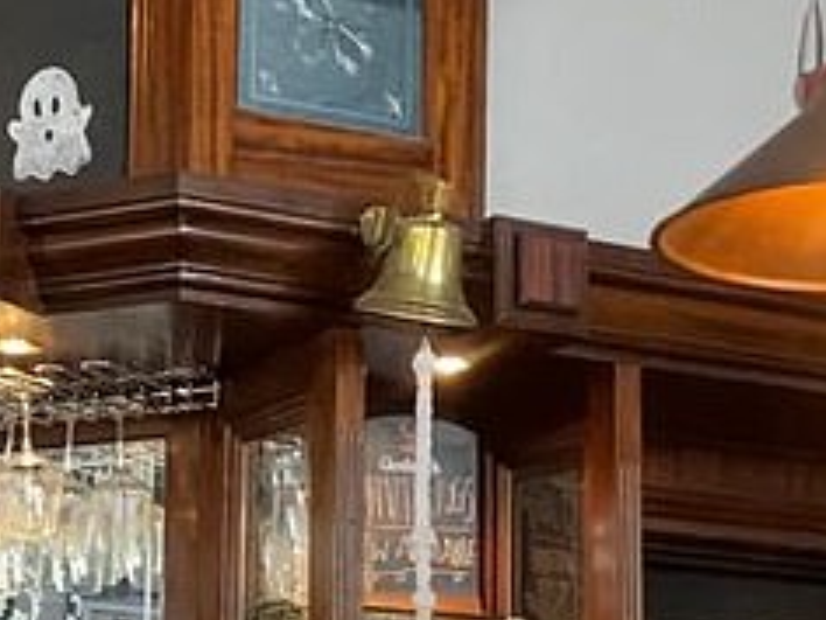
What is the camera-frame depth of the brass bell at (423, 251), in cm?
319.5
